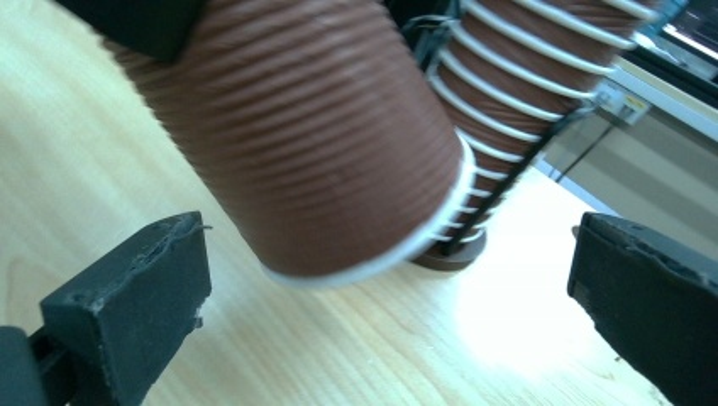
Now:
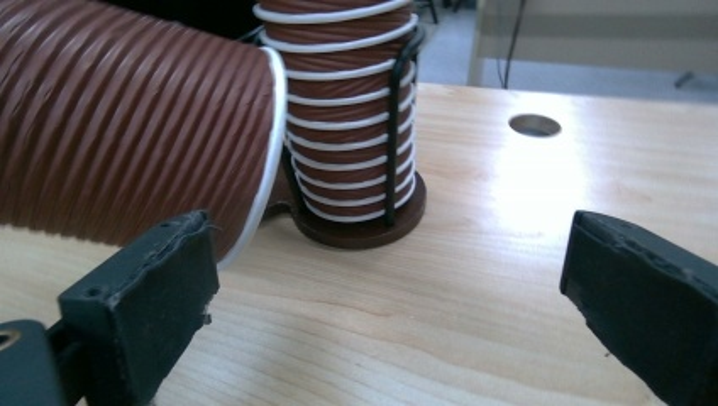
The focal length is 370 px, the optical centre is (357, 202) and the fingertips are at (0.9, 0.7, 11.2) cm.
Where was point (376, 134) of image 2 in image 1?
[497, 169]
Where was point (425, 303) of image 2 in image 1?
[444, 338]
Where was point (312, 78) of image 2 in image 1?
[481, 88]
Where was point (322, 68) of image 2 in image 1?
[497, 84]
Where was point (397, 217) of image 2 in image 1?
[456, 250]
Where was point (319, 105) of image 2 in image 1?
[466, 113]
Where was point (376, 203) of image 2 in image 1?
[450, 228]
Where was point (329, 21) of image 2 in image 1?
[538, 49]
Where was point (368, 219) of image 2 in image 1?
[438, 239]
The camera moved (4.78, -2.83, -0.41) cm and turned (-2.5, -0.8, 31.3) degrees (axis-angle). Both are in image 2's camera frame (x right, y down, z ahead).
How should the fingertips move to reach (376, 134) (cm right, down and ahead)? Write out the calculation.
Same point in image 1: (497, 169)
Lens distortion: small
With the camera's turn undone = (497, 169) rotated by (2.5, 0.8, -31.3) degrees = (462, 83)
Disparity in x = 462 − 376 = 86 px
Pixels from centre = 462 − 357 = 105 px
Depth = (focal length × move right − pixels from centre × move ahead) ÷ disparity = (370 × 4.78 − 105 × (-0.41)) ÷ 86 = (1768.6 − (-43.05)) ÷ 86 = 1811.65 ÷ 86 = 21.1 cm
Right of the camera = (x − centre x) × depth ÷ focal length = (376 − 357) × 21.1 ÷ 370 = 1.1 cm
Down from the camera = (y − centre y) × depth ÷ focal length = (134 − 202) × 21.1 ÷ 370 = -3.9 cm
Offset = (right, down, depth) − fingertips = (1.1, -3.9, 21.1) − (0.9, 0.7, 11.2) = (0.2, -4.6, 9.9) cm
Between the fingers? no
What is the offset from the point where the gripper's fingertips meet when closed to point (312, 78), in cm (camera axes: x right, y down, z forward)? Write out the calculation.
Same point in image 1: (481, 88)
Lens distortion: small
With the camera's turn undone = (481, 88) rotated by (2.5, 0.8, -31.3) degrees = (405, 20)
Disparity in x = 405 − 312 = 93 px
Pixels from centre = 405 − 357 = 48 px
Depth = (focal length × move right − pixels from centre × move ahead) ÷ disparity = (370 × 4.78 − 48 × (-0.41)) ÷ 93 = (1768.6 − (-19.68)) ÷ 93 = 1788.28 ÷ 93 = 19.2 cm
Right of the camera = (x − centre x) × depth ÷ focal length = (312 − 357) × 19.2 ÷ 370 = -2.3 cm
Down from the camera = (y − centre y) × depth ÷ focal length = (78 − 202) × 19.2 ÷ 370 = -6.4 cm
Offset = (right, down, depth) − fingertips = (-2.3, -6.4, 19.2) − (0.9, 0.7, 11.2) = (-3.2, -7.1, 8.0) cm
Between the fingers? no
